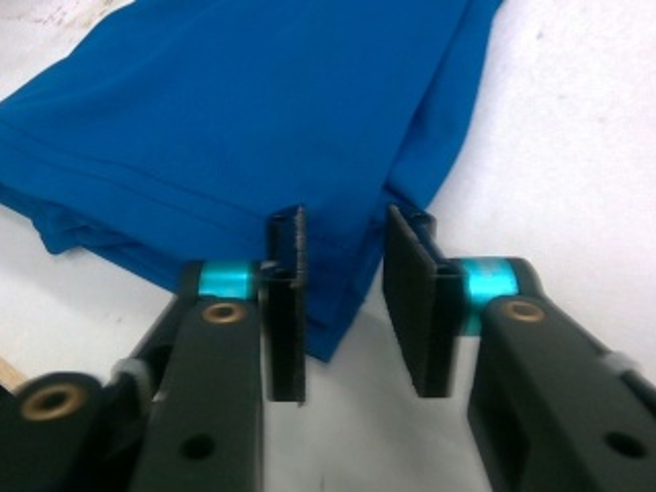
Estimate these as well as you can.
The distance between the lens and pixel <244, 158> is 139 mm.
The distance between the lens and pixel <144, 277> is 135 mm.
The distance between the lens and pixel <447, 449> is 99 mm.
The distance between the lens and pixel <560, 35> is 148 mm.
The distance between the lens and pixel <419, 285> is 82 mm.
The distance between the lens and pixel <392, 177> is 115 mm.
